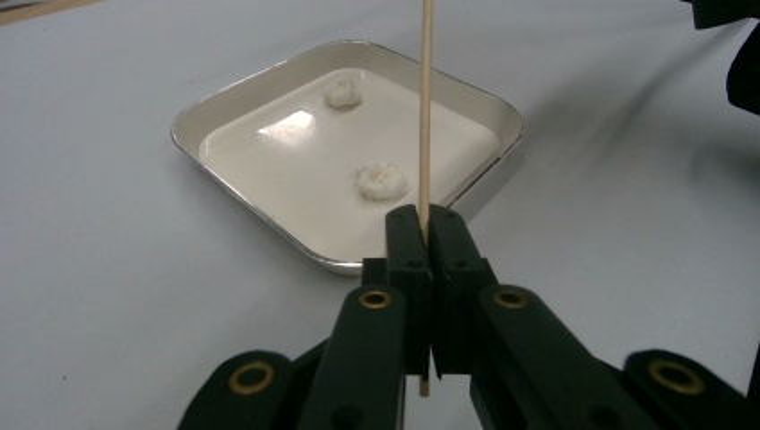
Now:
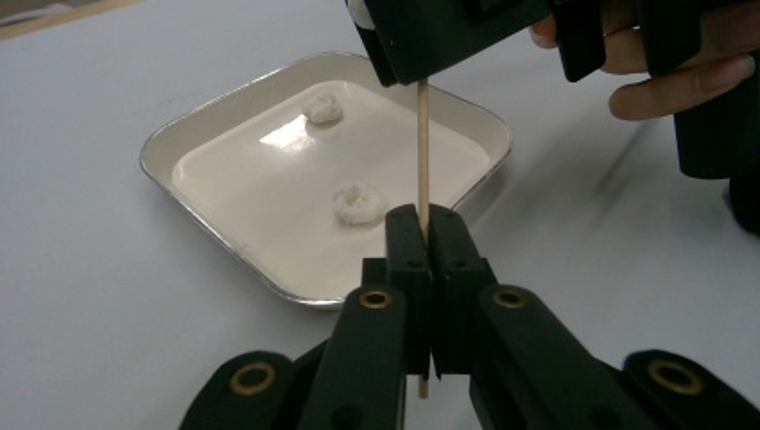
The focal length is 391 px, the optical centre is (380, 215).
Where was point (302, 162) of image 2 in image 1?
[324, 141]
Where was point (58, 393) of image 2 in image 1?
[106, 342]
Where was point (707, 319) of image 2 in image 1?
[701, 290]
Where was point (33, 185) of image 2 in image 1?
[66, 156]
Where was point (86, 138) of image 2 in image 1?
[114, 115]
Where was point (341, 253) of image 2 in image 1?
[365, 224]
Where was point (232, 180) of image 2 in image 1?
[257, 156]
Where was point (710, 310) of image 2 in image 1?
[704, 283]
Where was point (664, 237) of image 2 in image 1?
[663, 218]
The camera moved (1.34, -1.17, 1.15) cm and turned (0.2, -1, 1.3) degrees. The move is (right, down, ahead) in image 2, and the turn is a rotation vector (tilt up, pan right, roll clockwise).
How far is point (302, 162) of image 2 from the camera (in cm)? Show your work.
Same point in image 1: (324, 141)
Lens distortion: small
Corrected for the turn = (324, 141) rotated by (-0.2, 1, -1.3) degrees = (329, 144)
Parallax in x = 329 − 302 = 27 px
Pixels from centre = 329 − 380 = -51 px
Depth = (focal length × move right − pixels from centre × move ahead) / parallax = (391 × 1.34 − (-51) × 1.15) / 27 = (523.94 − (-58.65)) / 27 = 582.59 / 27 = 21.6 cm
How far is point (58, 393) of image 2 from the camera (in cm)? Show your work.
Same point in image 1: (106, 342)
Lens distortion: small
Corrected for the turn = (106, 342) rotated by (-0.2, 1, -1.3) degrees = (119, 348)
Parallax in x = 119 − 58 = 61 px
Pixels from centre = 119 − 380 = -261 px
Depth = (focal length × move right − pixels from centre × move ahead) / parallax = (391 × 1.34 − (-261) × 1.15) / 61 = (523.94 − (-300.15)) / 61 = 824.09 / 61 = 13.5 cm
